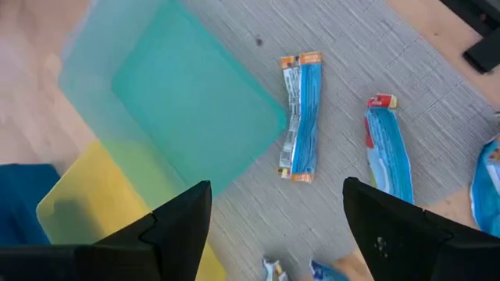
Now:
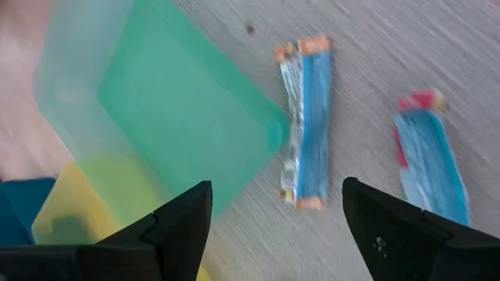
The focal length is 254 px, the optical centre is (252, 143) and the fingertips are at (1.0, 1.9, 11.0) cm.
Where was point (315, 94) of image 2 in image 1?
[309, 94]
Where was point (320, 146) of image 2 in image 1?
[311, 133]
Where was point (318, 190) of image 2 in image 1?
[308, 168]
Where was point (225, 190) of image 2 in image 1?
[228, 173]
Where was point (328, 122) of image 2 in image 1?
[317, 115]
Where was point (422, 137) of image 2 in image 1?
[383, 127]
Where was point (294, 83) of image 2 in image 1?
[294, 85]
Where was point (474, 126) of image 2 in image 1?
[416, 121]
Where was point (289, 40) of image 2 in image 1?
[290, 53]
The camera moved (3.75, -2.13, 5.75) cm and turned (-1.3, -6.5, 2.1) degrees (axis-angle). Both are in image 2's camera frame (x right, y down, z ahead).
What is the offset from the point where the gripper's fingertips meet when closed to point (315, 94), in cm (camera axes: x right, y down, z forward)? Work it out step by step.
Match in image 1: (309, 94)
Lens distortion: small
With the camera's turn undone = (309, 94) rotated by (1.3, 6.5, -2.1) degrees = (339, 84)
Parallax in x = 339 - 315 = 24 px
Pixels from centre = 339 - 252 = 87 px
Depth = (focal length * move right - pixels from centre * move ahead) / parallax = (254 * 3.75 - 87 * 5.75) / 24 = (952.5 - 500.25) / 24 = 452.25 / 24 = 18.8 cm
Right of the camera = (x - centre x) * depth / focal length = (315 - 252) * 18.8 / 254 = 4.7 cm
Down from the camera = (y - centre y) * depth / focal length = (94 - 143) * 18.8 / 254 = -3.6 cm
From the fingertips = (right, down, depth) - fingertips = (4.7, -3.6, 18.8) - (1.0, 1.9, 11.0) = (3.7, -5.5, 7.8) cm
Between the fingers? no
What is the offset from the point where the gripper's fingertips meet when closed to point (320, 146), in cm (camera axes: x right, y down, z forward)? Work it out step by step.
Match in image 1: (311, 133)
Lens distortion: small
With the camera's turn undone = (311, 133) rotated by (1.3, 6.5, -2.1) degrees = (342, 124)
Parallax in x = 342 - 320 = 22 px
Pixels from centre = 342 - 252 = 90 px
Depth = (focal length * move right - pixels from centre * move ahead) / parallax = (254 * 3.75 - 90 * 5.75) / 22 = (952.5 - 517.5) / 22 = 435 / 22 = 19.8 cm
Right of the camera = (x - centre x) * depth / focal length = (320 - 252) * 19.8 / 254 = 5.3 cm
Down from the camera = (y - centre y) * depth / focal length = (146 - 143) * 19.8 / 254 = 0.2 cm
From the fingertips = (right, down, depth) - fingertips = (5.3, 0.2, 19.8) - (1.0, 1.9, 11.0) = (4.3, -1.7, 8.8) cm
Between the fingers? no
